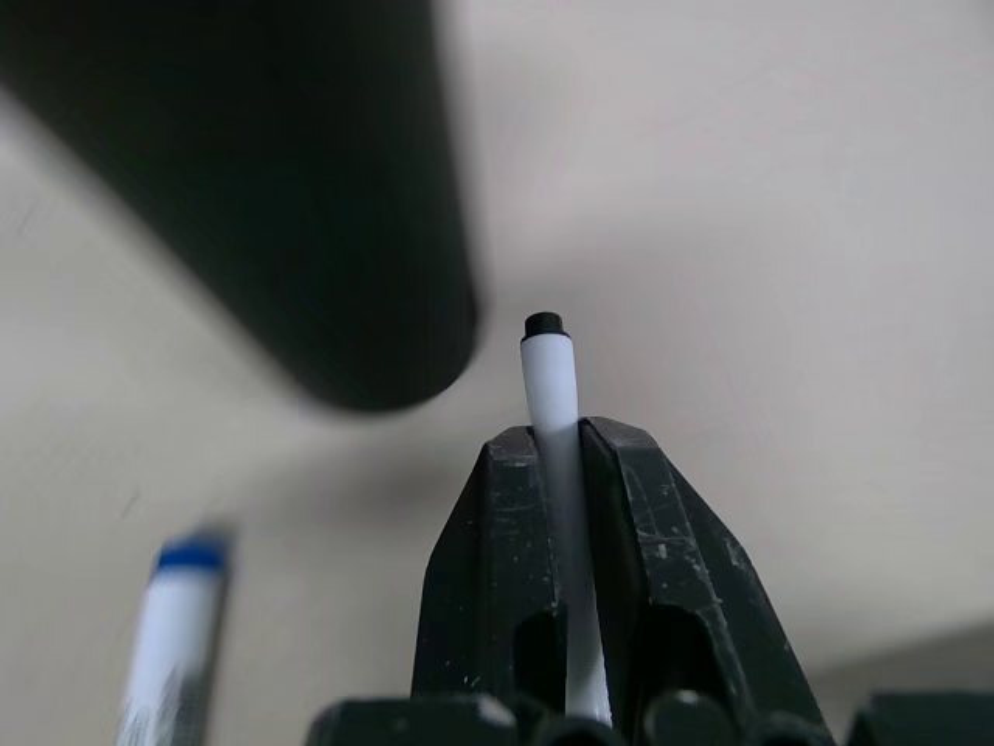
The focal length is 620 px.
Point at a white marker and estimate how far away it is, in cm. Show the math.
Position in the image: (163, 711)
Opposite edges: (137, 635), (212, 648)
Size in the image = sqrt((212 - 137)^2 + (648 - 635)^2) = 76 px
True size: about 1.6 cm
Depth = focal length * true size / size in the image = 620 * 1.6 / 76 = 13.1 cm
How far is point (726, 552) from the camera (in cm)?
6.8
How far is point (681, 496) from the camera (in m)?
0.074
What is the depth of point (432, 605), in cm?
6.5
